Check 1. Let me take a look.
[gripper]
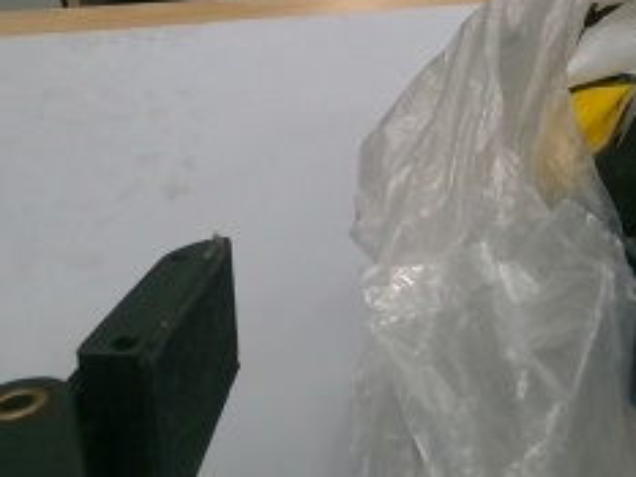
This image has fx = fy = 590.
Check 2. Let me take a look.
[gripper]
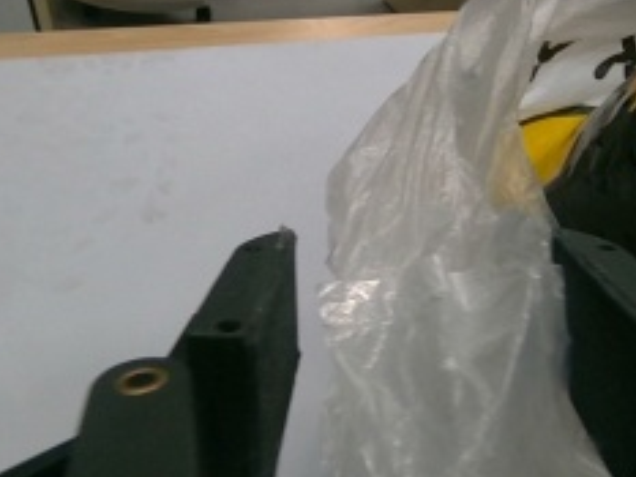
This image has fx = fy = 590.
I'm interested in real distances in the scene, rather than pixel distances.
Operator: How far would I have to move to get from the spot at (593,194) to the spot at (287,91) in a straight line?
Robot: 26.8 cm.
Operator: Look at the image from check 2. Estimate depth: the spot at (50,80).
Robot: 38.6 cm.
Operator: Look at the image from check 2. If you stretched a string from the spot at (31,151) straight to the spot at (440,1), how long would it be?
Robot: 174.2 cm.
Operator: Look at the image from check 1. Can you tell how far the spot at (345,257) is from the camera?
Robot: 26.0 cm.
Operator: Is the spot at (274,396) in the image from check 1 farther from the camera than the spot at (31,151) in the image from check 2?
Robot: No.
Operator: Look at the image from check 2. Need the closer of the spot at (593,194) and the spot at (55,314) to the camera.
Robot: The spot at (593,194).
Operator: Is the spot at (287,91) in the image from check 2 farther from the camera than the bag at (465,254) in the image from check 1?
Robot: Yes.
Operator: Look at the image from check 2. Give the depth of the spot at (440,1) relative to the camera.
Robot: 183.1 cm.
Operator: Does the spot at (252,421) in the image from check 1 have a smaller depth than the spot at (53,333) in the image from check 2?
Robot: Yes.
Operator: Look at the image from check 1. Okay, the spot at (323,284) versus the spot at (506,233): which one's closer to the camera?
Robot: The spot at (506,233).
